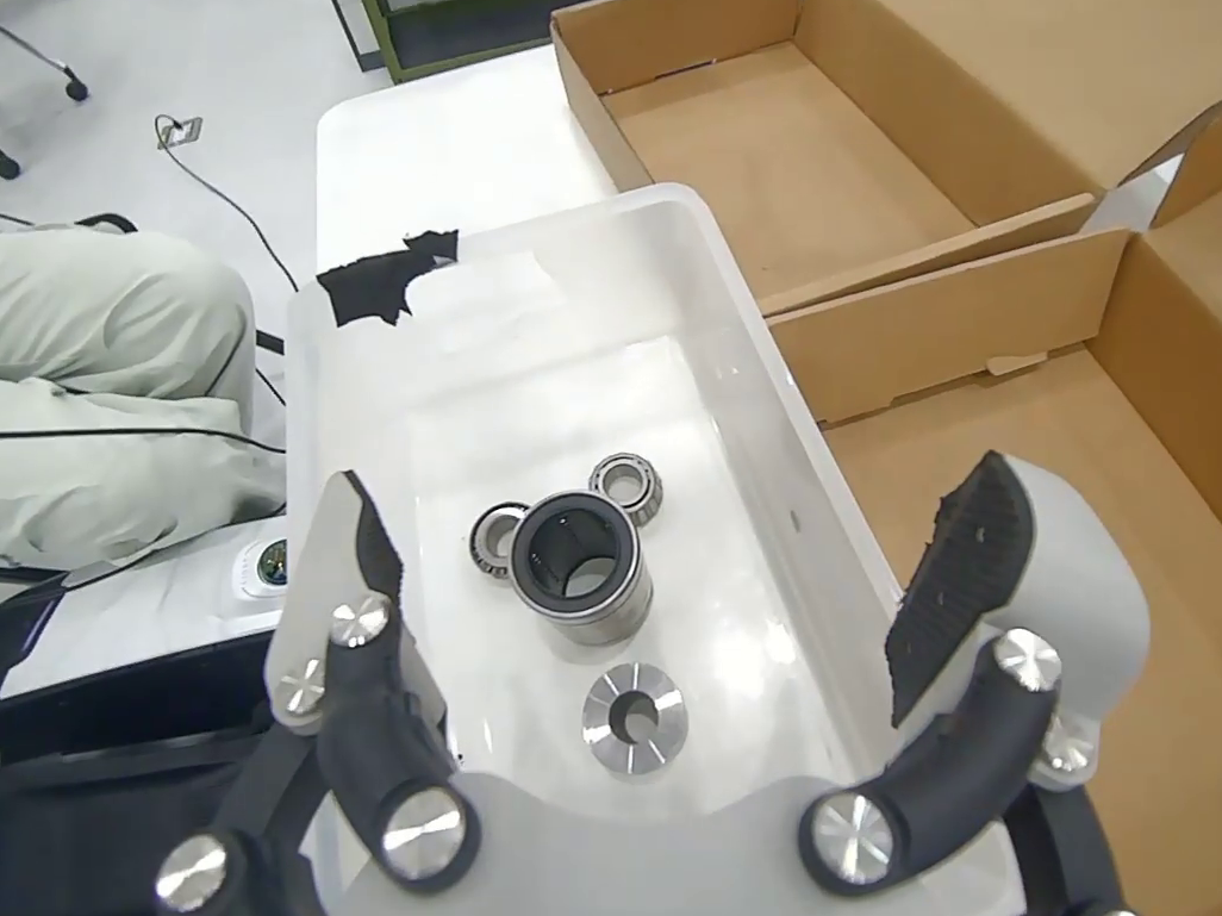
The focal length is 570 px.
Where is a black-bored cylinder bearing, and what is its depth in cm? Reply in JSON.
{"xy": [579, 566], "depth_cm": 25.4}
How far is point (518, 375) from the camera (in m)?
0.339
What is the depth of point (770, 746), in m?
0.243
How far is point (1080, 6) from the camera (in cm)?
32.9
